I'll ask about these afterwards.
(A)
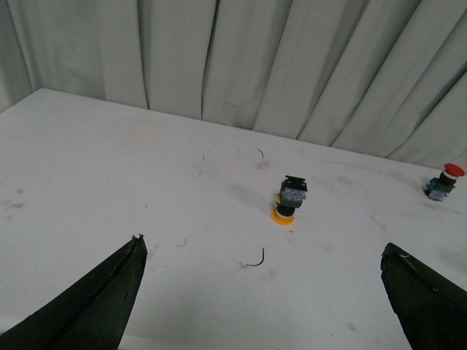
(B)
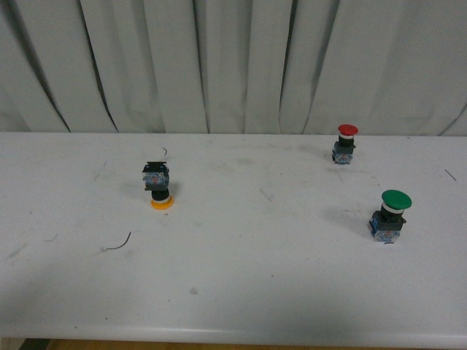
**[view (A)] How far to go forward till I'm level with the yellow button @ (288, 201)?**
28.7 centimeters

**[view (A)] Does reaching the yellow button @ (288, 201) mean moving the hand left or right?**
Right

